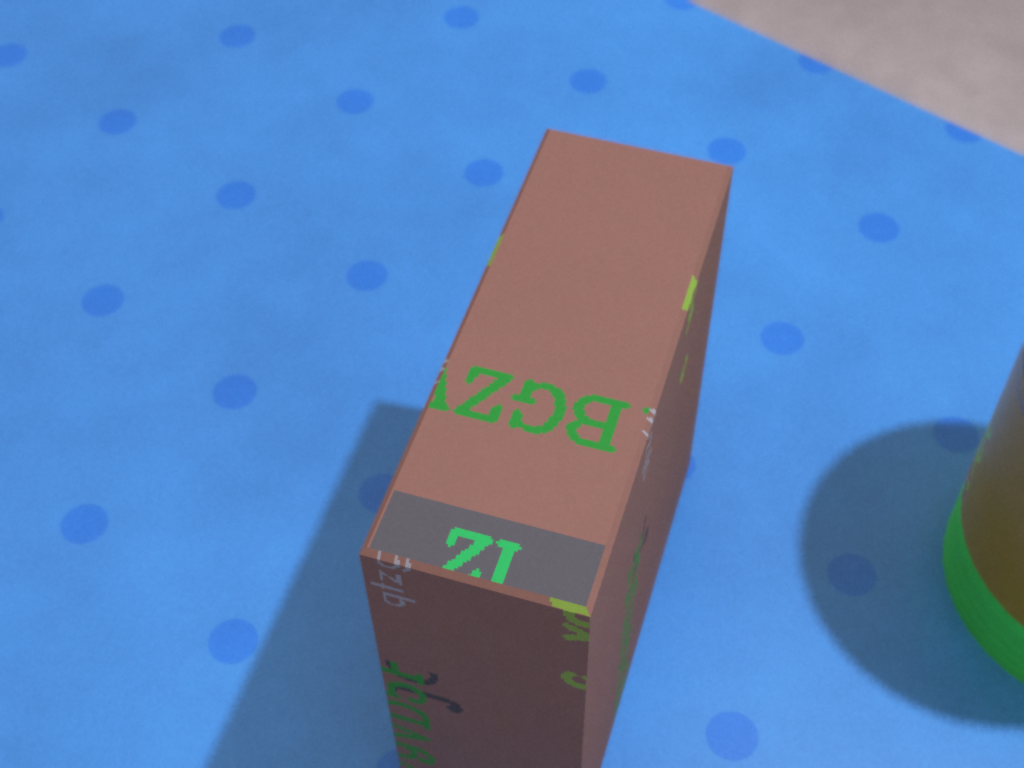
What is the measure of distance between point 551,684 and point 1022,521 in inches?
3.47

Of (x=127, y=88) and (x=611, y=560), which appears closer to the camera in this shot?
(x=611, y=560)

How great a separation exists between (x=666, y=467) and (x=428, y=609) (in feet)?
0.195

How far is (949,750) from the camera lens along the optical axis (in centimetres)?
24.4

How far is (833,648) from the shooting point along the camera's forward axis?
0.256 metres

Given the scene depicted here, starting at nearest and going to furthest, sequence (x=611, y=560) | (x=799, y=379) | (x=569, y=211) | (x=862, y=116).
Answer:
(x=611, y=560) → (x=569, y=211) → (x=799, y=379) → (x=862, y=116)

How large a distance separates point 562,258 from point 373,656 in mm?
90

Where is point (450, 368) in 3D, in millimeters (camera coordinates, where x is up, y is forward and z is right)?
(2, 193, -8)

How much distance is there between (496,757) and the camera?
8.39 inches

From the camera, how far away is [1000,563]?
23.9 centimetres

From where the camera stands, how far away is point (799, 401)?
0.290m

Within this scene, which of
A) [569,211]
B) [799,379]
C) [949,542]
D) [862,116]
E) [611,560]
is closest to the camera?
[611,560]

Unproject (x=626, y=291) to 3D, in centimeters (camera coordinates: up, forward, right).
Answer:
(1.3, 20.1, 1.6)

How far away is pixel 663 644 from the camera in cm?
25.7

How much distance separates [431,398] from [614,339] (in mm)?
27

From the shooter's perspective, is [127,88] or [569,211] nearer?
[569,211]

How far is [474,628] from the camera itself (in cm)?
18.2

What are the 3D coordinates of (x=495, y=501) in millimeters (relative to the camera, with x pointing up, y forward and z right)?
(-15, 180, -2)

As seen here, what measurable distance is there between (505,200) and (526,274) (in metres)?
0.126

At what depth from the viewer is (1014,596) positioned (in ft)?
0.785

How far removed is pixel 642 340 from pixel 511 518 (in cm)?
3.4

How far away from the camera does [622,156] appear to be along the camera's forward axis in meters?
0.218
